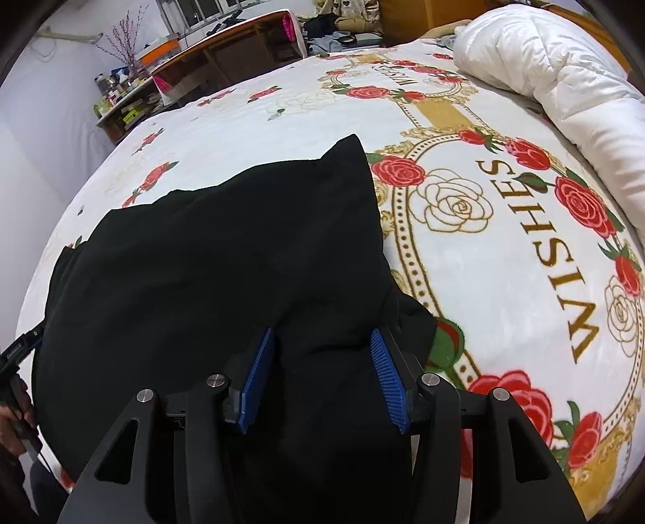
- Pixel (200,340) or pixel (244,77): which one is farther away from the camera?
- pixel (244,77)
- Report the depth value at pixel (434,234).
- ~213 mm
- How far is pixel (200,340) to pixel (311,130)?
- ~370 mm
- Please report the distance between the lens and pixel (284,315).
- ~129 mm
